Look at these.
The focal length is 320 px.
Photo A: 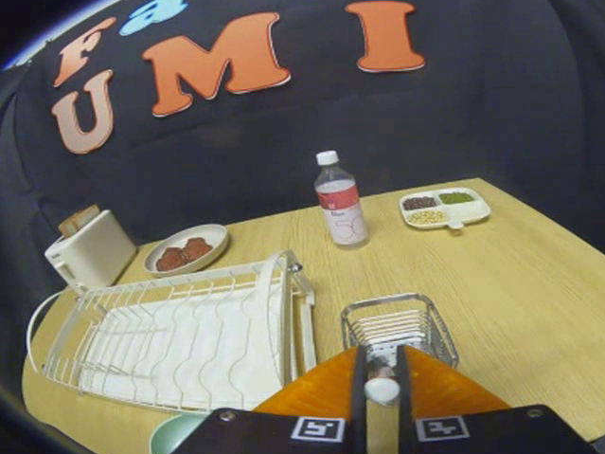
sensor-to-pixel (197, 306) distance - 458mm
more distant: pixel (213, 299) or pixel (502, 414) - Pixel (213, 299)
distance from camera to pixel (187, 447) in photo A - 65mm
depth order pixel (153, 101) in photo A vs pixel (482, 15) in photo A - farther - Pixel (153, 101) in photo A
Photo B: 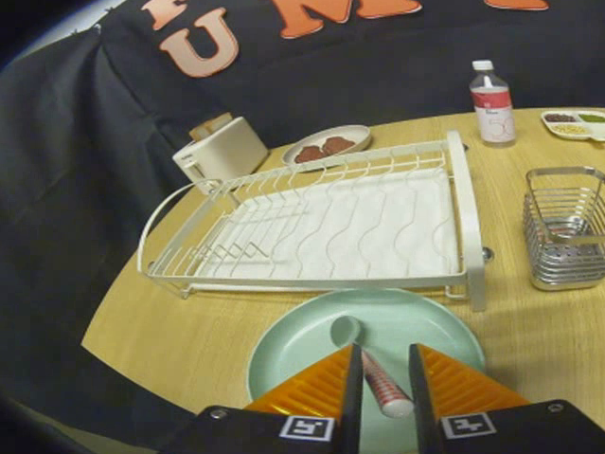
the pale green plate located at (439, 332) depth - 246mm
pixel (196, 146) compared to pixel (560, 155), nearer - Pixel (560, 155)
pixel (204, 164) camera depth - 739mm
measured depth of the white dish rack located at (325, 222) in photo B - 493mm
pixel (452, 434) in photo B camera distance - 62mm
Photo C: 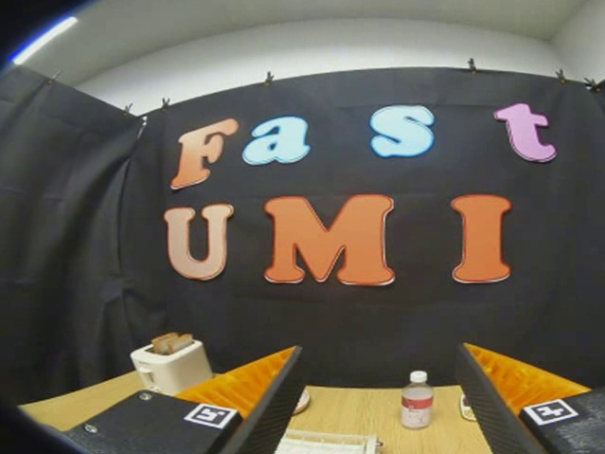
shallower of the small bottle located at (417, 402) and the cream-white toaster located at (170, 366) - The small bottle
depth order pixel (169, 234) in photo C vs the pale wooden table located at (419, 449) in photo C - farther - Pixel (169, 234) in photo C
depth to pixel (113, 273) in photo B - 1157mm
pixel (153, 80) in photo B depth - 883mm
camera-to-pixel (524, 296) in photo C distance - 552mm
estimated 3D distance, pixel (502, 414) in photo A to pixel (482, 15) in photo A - 739mm
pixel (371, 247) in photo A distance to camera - 501mm
